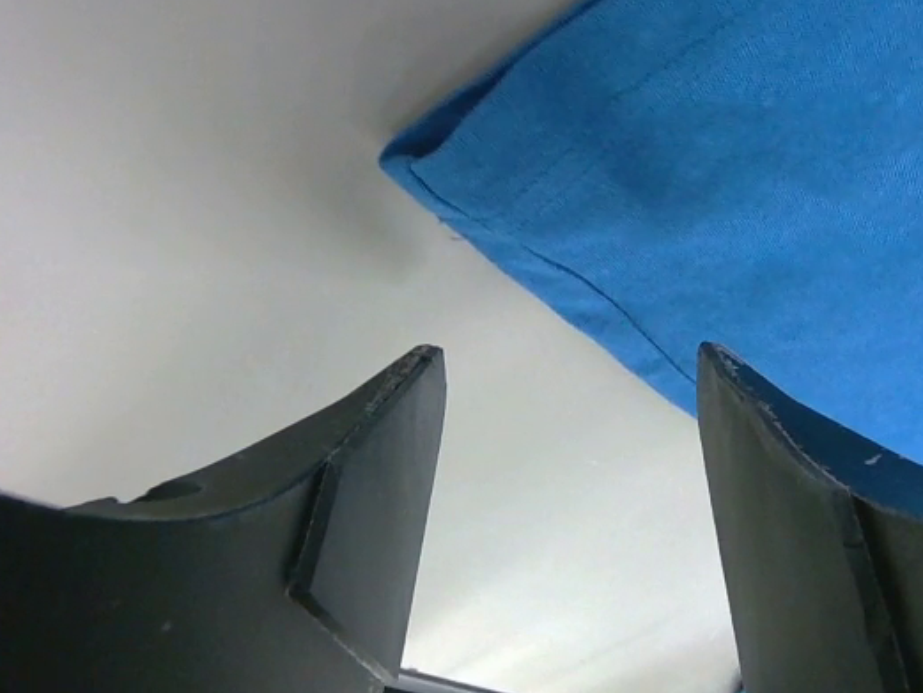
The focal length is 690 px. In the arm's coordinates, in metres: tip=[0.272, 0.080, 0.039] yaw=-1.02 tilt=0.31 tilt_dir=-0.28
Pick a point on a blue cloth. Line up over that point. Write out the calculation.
Blue cloth: pixel (815, 146)
Where the gripper would land: (543, 284)
Gap right in the picture: about 0.065 m
Gap up in the picture: about 0.031 m
Picture right, in the arm's axes = (cos(yaw), sin(yaw)) = (cos(-1.02), sin(-1.02)) = (0.523, -0.852)
Picture up, in the arm's axes = (-sin(yaw), cos(yaw)) = (0.852, 0.523)
Move = gap right * picture right + gap up * picture up = 0.065 * (0.523, -0.852) + 0.031 * (0.852, 0.523) = (0.060, -0.039) m
Goal = tip + move = (0.272, 0.080) + (0.060, -0.039) = (0.332, 0.041) m
Distance to move = sqrt(0.060^2 + (-0.039)^2) = 0.072 m
Lined up already (within 0.02 m)? 0.072 >= 0.02, so no
